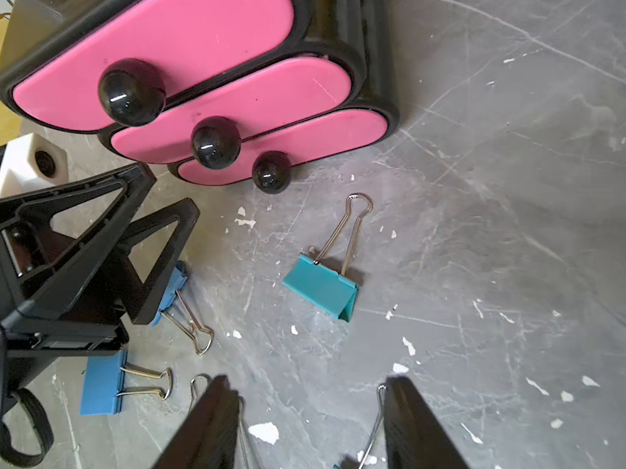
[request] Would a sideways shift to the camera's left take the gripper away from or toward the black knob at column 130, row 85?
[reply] toward
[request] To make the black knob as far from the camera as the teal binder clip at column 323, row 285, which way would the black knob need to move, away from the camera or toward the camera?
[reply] away from the camera
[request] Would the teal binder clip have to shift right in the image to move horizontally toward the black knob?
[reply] no
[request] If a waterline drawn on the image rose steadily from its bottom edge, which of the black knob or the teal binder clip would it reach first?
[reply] the teal binder clip
